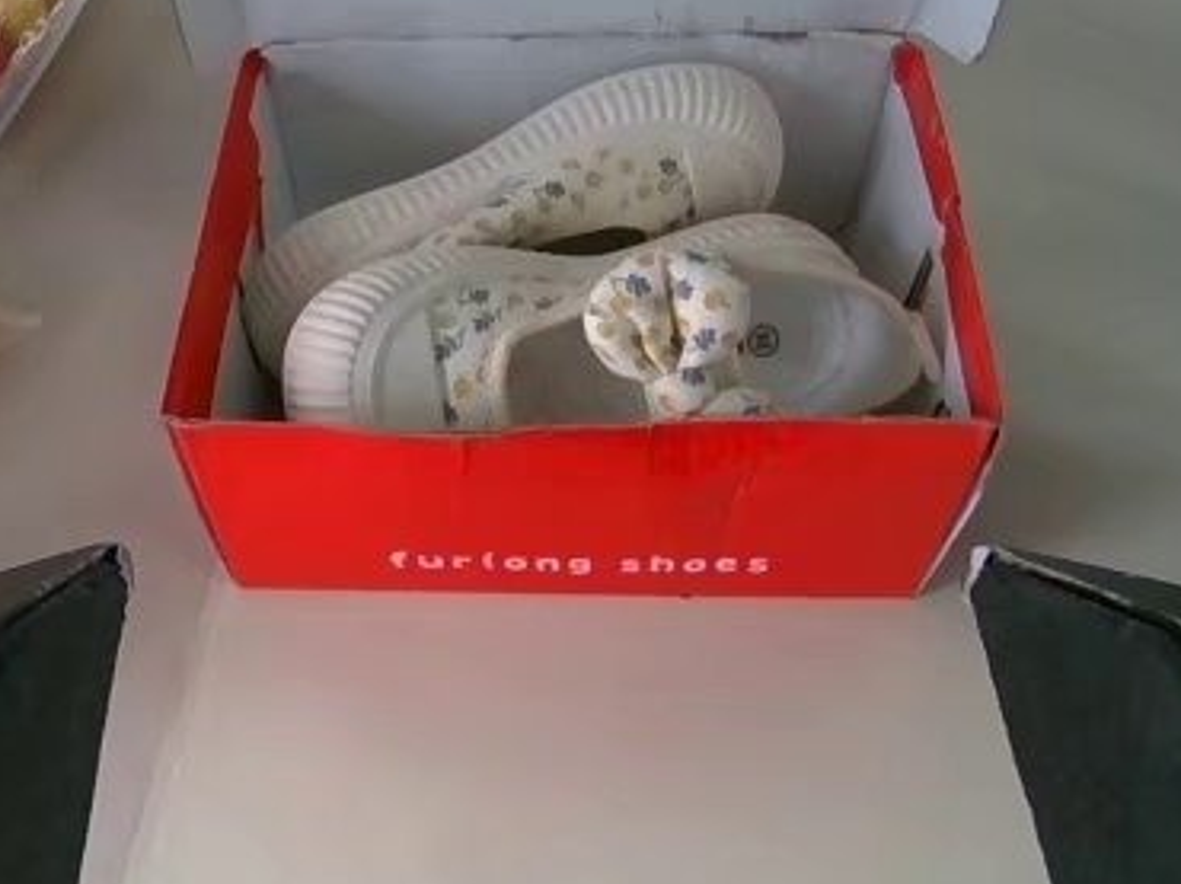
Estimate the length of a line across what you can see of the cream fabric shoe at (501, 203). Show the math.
Physical size ≈ 14.6 cm
Endpoints: (247, 287), (775, 114)
Size in pixels = √((775 - 247)² + (287 - 114)²) = 556 px
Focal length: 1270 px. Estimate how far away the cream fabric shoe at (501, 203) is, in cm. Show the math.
Depth = focal length × physical size / size in pixels = 1270 × 14.6 / 556 = 33.3 cm
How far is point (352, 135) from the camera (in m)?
0.363
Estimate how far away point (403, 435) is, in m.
0.269
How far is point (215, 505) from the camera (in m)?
0.300
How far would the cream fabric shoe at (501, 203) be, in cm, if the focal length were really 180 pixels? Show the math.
Depth = focal length × physical size / size in pixels = 180 × 14.6 / 556 = 4.7 cm
